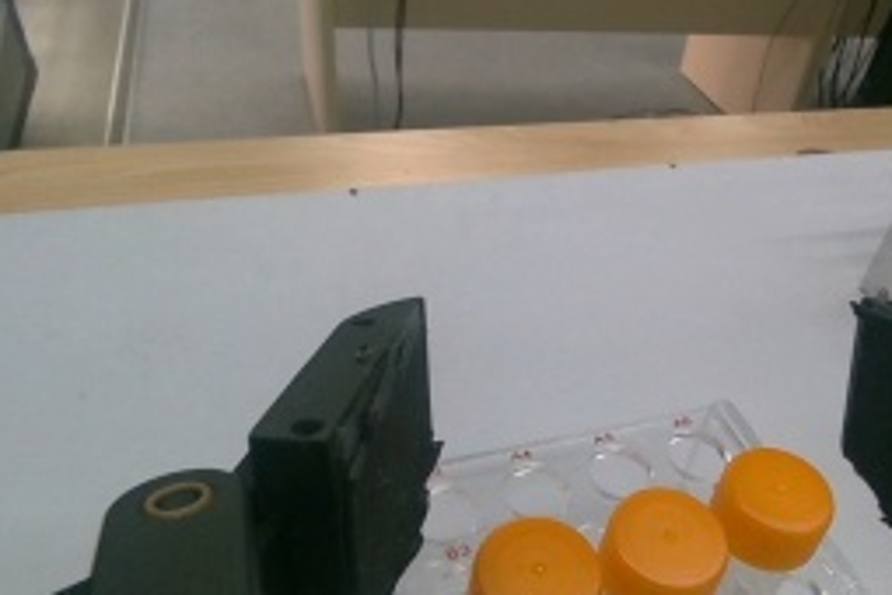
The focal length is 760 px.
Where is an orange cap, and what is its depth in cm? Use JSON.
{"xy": [533, 575], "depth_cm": 11.7}
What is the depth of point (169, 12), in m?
2.229
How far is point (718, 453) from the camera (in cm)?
21.1
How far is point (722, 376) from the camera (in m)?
0.340
